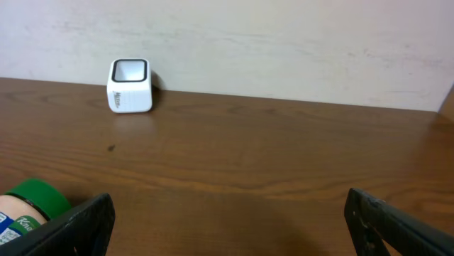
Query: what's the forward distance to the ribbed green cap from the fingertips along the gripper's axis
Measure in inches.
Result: 4.1in
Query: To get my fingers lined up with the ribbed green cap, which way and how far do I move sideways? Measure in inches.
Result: 7.4in left
